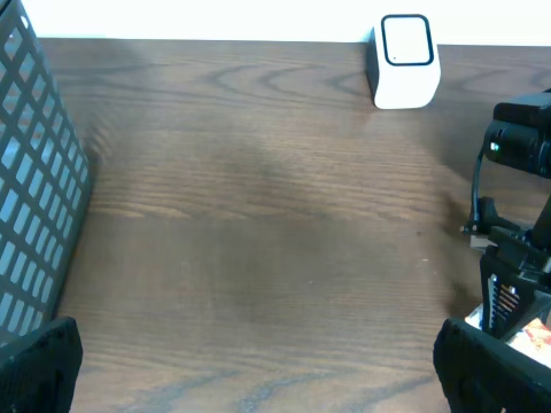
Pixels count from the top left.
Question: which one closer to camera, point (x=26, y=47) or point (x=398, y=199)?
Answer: point (x=26, y=47)

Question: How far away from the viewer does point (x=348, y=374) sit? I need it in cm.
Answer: approx. 39.7 centimetres

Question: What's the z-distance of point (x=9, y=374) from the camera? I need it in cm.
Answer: approx. 7.0 centimetres

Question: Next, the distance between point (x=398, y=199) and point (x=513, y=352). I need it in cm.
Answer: approx. 44.4 centimetres

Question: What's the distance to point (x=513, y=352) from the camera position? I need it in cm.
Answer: approx. 7.7 centimetres

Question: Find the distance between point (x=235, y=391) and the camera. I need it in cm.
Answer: approx. 38.2 centimetres

